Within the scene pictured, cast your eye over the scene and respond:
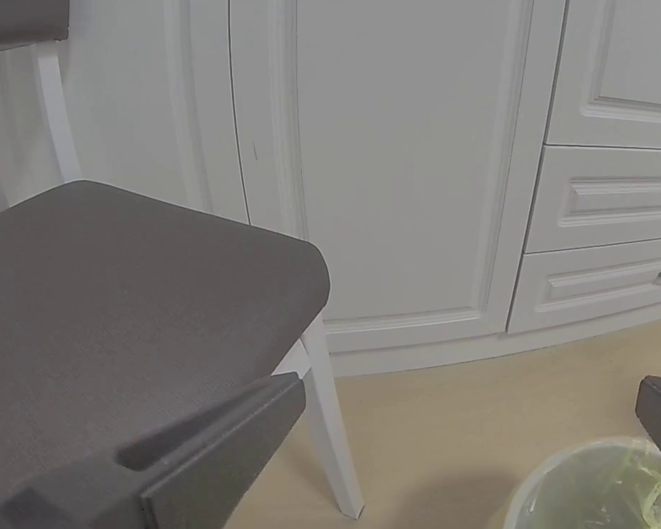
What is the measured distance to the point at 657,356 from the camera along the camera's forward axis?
582 millimetres

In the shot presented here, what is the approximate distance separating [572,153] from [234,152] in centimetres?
45.4

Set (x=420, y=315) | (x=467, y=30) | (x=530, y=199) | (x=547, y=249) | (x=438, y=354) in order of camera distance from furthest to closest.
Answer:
(x=438, y=354) → (x=420, y=315) → (x=547, y=249) → (x=530, y=199) → (x=467, y=30)

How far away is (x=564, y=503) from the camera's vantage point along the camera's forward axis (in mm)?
286

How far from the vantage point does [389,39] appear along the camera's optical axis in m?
0.364

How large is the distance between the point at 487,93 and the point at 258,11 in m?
0.284

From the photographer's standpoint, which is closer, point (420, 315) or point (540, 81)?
point (540, 81)

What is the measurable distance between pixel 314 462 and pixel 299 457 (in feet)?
0.086

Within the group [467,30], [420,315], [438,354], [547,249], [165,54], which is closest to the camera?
[467,30]

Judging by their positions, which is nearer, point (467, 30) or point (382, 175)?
point (467, 30)

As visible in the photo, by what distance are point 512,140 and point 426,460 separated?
0.505m

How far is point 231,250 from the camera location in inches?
10.75

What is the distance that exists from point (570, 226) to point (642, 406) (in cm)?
52.2

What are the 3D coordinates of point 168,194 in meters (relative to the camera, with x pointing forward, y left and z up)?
(0.490, 0.214, 0.083)

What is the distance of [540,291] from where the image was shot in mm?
574

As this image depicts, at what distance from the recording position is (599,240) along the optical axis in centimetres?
50.6

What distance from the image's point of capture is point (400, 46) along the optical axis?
14.45 inches

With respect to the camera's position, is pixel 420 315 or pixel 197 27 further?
pixel 420 315

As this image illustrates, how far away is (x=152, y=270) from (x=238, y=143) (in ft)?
0.785

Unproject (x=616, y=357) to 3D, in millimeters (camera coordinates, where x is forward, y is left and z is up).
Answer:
(614, -570, -223)

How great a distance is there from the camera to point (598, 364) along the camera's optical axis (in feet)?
2.016

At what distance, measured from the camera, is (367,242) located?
0.523m

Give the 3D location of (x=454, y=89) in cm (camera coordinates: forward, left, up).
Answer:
(39.0, -13.8, 20.8)
